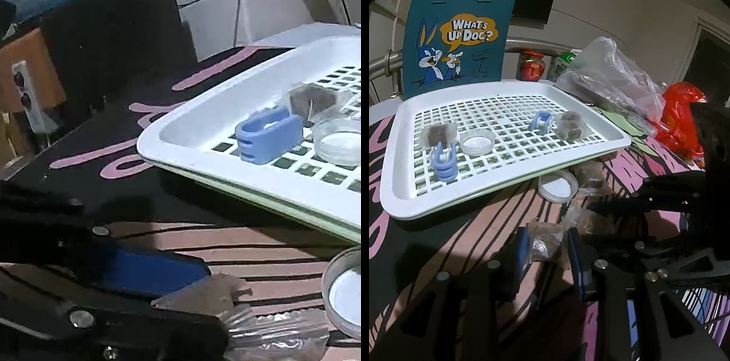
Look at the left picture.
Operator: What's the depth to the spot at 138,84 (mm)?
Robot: 533 mm.
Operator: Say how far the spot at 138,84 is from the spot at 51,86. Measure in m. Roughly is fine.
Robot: 0.14 m.
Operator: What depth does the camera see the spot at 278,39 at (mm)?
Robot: 496 mm.
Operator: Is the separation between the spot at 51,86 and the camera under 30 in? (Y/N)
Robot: Y.
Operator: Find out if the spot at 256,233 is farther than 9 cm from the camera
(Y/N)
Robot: Y.
